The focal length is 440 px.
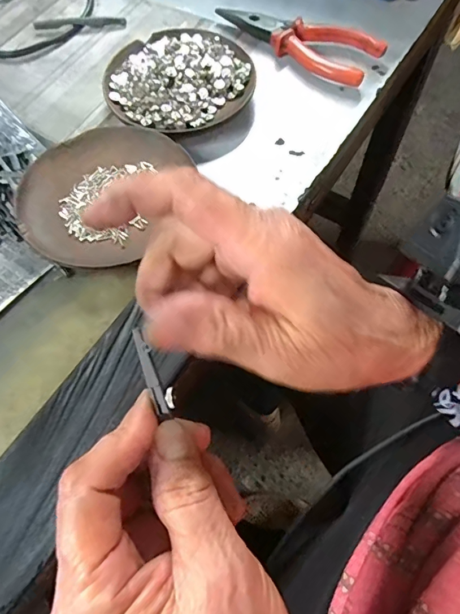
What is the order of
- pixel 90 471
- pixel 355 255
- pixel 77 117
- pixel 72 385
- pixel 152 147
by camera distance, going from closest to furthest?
1. pixel 90 471
2. pixel 72 385
3. pixel 152 147
4. pixel 77 117
5. pixel 355 255

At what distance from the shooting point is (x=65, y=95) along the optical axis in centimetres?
35.3

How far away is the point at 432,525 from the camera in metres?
0.256

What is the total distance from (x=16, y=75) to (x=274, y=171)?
235 mm

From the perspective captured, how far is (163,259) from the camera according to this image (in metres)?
0.183

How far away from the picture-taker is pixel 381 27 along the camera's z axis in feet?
1.269

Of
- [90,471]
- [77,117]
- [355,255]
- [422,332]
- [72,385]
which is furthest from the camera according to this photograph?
[355,255]

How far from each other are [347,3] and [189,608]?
18.48 inches

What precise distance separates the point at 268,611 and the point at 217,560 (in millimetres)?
26

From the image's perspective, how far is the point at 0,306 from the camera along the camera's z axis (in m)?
0.263

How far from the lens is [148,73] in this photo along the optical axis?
333mm

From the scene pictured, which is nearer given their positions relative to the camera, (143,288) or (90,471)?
(90,471)

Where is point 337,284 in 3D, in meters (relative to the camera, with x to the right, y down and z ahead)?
(0.040, -0.008, 0.162)

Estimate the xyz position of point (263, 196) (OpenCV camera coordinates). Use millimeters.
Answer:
(23, -76, 303)

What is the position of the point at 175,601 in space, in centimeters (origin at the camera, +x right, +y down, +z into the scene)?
(-1.7, 9.3, 13.8)

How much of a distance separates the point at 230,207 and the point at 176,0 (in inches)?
14.23

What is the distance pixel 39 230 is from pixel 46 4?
27.8 centimetres

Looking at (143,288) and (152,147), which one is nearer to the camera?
(143,288)

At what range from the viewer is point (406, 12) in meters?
0.386

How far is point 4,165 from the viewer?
0.303 meters

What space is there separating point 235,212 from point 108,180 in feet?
0.590

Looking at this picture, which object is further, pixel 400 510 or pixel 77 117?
pixel 77 117

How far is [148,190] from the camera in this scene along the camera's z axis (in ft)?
0.501
